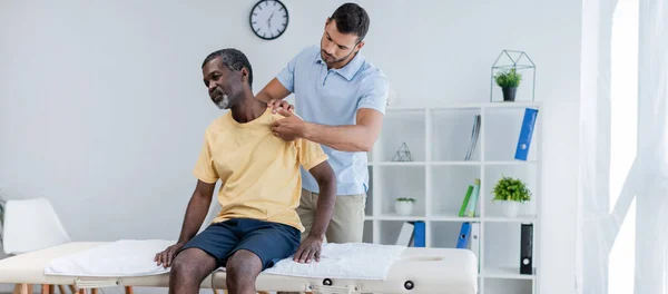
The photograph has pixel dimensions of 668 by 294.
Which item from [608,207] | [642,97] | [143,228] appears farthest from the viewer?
[143,228]

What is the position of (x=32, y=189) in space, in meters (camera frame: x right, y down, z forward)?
(-1.73, 0.25, 4.14)

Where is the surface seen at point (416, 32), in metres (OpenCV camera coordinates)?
(0.42, -0.58, 3.66)

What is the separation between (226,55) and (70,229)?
7.98 ft

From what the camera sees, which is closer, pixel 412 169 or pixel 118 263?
pixel 118 263

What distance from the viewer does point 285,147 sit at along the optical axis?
223cm

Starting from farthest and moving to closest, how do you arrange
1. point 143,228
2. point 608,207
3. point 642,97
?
point 143,228
point 608,207
point 642,97

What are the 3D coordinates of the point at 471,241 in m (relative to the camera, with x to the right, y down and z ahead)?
(0.66, 0.45, 3.44)

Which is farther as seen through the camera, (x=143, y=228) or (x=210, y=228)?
(x=143, y=228)

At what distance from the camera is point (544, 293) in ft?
11.6

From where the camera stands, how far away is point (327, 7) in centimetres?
376

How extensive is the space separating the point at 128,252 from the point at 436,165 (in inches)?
71.3

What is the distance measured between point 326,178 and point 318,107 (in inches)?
10.3

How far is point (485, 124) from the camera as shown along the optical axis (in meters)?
3.60

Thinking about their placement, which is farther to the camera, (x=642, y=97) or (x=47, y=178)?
(x=47, y=178)

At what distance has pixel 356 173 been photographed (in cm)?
238

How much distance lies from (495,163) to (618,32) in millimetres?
1089

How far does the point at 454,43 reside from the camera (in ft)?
11.8

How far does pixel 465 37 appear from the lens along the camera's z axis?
11.8ft

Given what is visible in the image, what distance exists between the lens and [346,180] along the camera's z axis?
2357mm

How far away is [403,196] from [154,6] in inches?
67.6

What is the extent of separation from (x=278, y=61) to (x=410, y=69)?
70cm

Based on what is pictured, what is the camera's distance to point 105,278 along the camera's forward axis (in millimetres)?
2092
